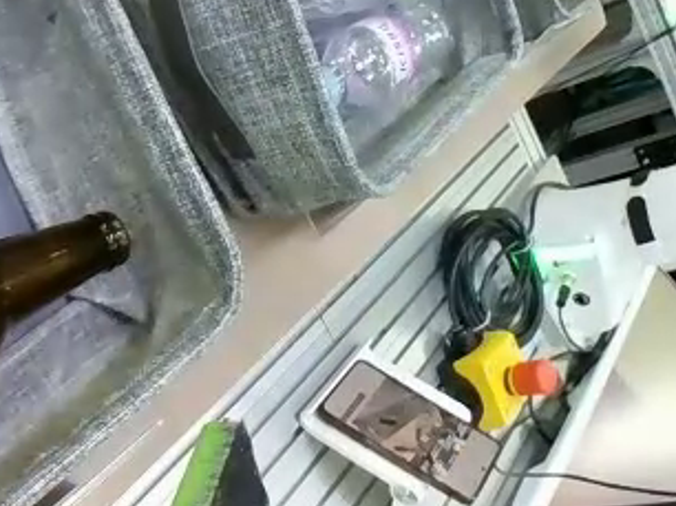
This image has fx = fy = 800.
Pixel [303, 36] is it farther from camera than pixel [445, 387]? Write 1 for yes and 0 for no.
0
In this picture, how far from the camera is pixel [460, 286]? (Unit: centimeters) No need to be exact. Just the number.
84
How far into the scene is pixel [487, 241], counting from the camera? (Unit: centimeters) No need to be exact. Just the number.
89
